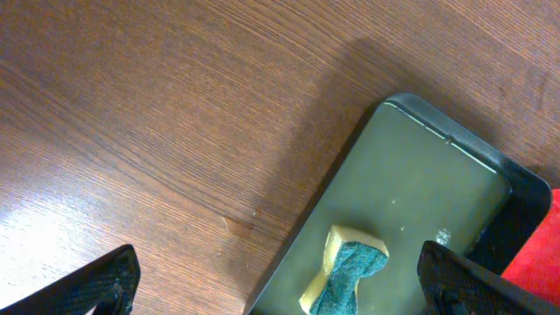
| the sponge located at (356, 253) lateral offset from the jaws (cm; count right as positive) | 6.8 |
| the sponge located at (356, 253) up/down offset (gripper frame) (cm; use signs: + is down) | 11.6 |
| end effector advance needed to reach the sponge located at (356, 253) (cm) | 12.0 |
